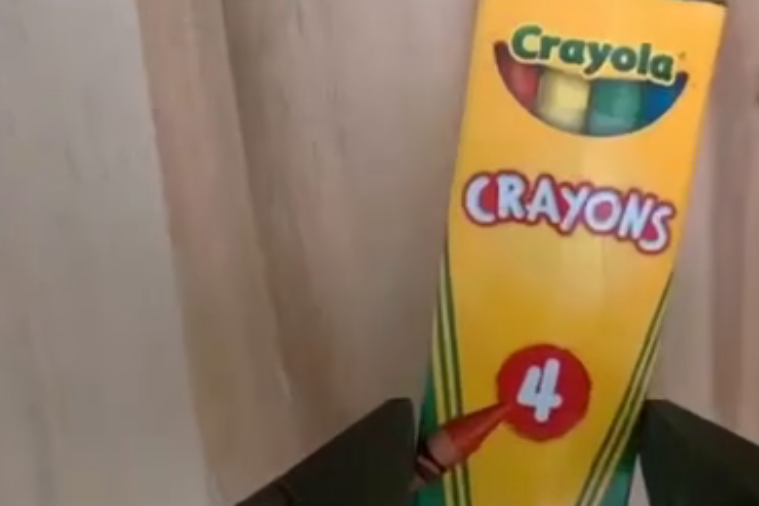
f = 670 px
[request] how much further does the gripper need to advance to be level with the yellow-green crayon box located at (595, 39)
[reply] 7 mm
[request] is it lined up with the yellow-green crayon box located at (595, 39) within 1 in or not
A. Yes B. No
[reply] B
